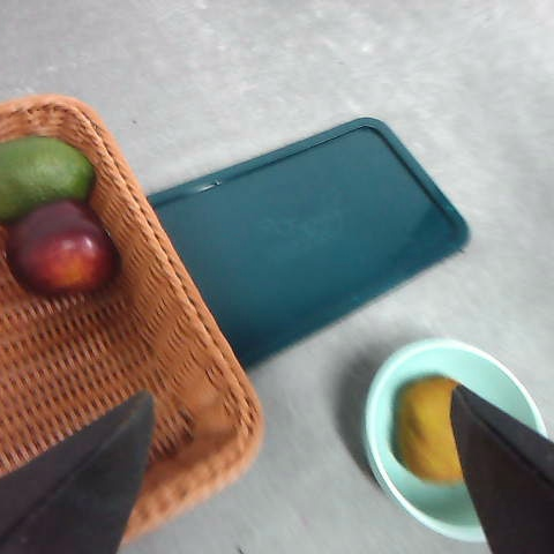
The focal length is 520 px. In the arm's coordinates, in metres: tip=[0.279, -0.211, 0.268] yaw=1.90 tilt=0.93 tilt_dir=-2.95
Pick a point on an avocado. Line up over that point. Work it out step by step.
Avocado: pixel (28, 177)
Going straight down, the gripper lands at: (237, 532)
Offset right in the picture ≈ -0.152 m
Offset up in the picture ≈ 0.195 m
Picture right, in the arm's axes = (cos(yaw), sin(yaw)) = (cos(1.90), sin(1.90)) = (-0.323, 0.946)
Picture up, in the arm's axes = (-sin(yaw), cos(yaw)) = (-0.946, -0.323)
Move = offset right × picture right + offset up × picture up = -0.152 × (-0.323, 0.946) + 0.195 × (-0.946, -0.323) = (-0.135, -0.207) m
New position = tip + move = (0.279, -0.211) + (-0.135, -0.207) = (0.144, -0.418) m
Distance to move = √((-0.135)² + (-0.207)²) = 0.247 m
Already lined up (within 0.02 m)? 0.247 ≥ 0.02, so no
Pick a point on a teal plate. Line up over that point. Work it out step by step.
Teal plate: pixel (307, 238)
Going straight down, the gripper lands at: (237, 532)
Offset right in the picture ≈ 0.042 m
Offset up in the picture ≈ 0.218 m
Picture right, in the arm's axes = (cos(yaw), sin(yaw)) = (cos(1.90), sin(1.90)) = (-0.323, 0.946)
Picture up, in the arm's axes = (-sin(yaw), cos(yaw)) = (-0.946, -0.323)
Move = offset right × picture right + offset up × picture up = 0.042 × (-0.323, 0.946) + 0.218 × (-0.946, -0.323) = (-0.220, -0.031) m
New position = tip + move = (0.279, -0.211) + (-0.220, -0.031) = (0.059, -0.242) m
Distance to move = √((-0.220)² + (-0.031)²) = 0.222 m
Already lined up (within 0.02 m)? 0.222 ≥ 0.02, so no
